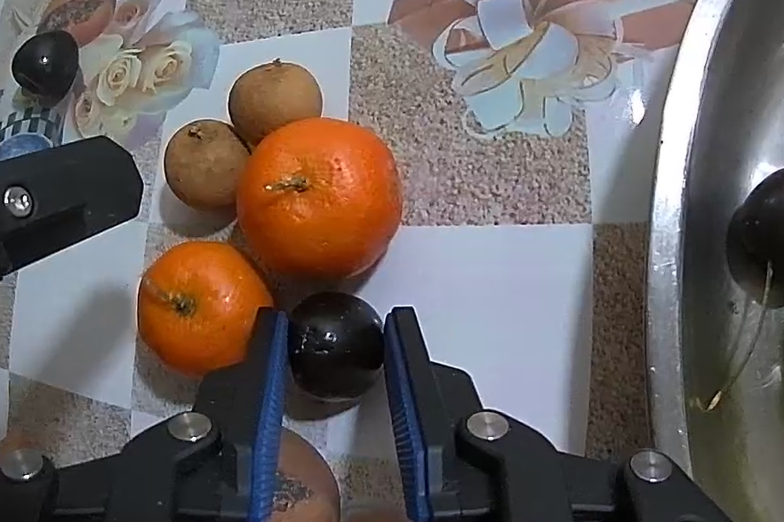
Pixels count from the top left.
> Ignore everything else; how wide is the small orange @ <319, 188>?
3.8 cm
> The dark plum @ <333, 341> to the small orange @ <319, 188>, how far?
3.5 cm
